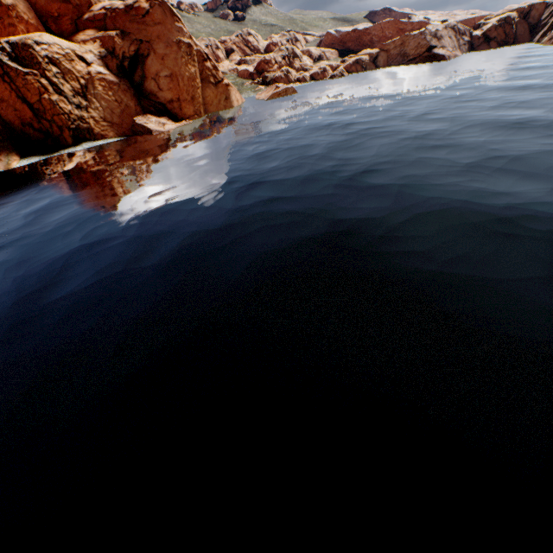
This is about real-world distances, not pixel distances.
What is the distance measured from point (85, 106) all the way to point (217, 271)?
55223 millimetres

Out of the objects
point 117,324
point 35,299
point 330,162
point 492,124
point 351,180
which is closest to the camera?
point 117,324

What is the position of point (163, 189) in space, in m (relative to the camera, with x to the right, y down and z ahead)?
(-10.39, -8.00, 25.48)

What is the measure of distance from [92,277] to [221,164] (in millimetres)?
18688

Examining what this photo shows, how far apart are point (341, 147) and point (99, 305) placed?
2570cm

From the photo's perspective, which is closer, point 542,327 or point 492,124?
point 542,327

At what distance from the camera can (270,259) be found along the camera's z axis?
14.5 m

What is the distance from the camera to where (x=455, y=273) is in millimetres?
11820

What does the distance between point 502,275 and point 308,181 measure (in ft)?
48.8

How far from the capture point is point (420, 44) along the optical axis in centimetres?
7781

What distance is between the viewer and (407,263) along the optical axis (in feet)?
41.7

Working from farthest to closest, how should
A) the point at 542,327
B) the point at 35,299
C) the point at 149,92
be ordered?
the point at 149,92, the point at 35,299, the point at 542,327

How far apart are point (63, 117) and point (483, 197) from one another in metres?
61.2

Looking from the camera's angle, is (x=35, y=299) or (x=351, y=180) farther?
(x=351, y=180)

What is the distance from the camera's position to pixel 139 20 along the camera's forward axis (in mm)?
50062

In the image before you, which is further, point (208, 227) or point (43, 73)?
point (43, 73)

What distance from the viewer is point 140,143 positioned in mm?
45094

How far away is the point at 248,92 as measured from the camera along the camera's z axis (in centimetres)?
7731

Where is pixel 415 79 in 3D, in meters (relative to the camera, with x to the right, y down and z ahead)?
(29.48, -41.97, 58.78)

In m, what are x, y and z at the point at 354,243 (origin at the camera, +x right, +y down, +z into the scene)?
(4.12, -1.75, 14.56)

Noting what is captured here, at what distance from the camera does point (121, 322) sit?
40.3 ft

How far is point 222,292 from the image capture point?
12961 millimetres

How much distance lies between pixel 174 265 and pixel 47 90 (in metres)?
53.0
